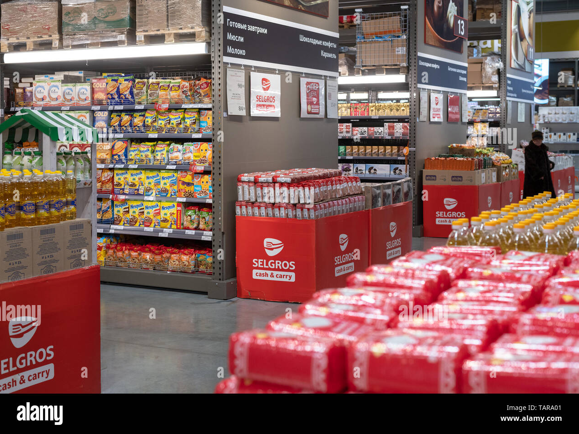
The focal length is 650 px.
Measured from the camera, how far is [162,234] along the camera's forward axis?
6433mm

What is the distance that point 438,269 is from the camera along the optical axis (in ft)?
6.71

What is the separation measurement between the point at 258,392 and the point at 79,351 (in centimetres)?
234

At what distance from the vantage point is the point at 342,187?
6254 mm

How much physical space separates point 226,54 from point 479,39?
8740 mm

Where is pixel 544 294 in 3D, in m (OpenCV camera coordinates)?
(0.70, 0.21, 1.77)

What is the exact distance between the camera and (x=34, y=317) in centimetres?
322

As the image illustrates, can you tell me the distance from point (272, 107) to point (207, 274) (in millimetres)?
1788

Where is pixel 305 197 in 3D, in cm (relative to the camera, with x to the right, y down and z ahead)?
(14, -17, 570)

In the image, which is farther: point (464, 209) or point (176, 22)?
point (464, 209)

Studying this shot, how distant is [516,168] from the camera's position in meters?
10.9

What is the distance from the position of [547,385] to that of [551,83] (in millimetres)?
18263

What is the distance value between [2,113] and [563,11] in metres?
16.2

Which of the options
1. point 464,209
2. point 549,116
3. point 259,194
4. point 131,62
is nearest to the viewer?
point 259,194

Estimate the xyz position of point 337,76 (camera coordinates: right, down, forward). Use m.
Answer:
(0.56, -1.63, 7.51)

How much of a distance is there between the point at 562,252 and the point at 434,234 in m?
7.22

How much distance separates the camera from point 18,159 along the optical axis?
13.6ft

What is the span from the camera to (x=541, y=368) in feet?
4.15

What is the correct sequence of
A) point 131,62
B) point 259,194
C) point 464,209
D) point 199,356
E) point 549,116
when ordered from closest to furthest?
point 199,356, point 259,194, point 131,62, point 464,209, point 549,116

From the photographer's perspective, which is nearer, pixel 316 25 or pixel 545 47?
pixel 316 25

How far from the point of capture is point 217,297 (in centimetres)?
606

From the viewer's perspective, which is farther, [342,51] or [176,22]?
[342,51]

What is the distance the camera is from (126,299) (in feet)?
20.0
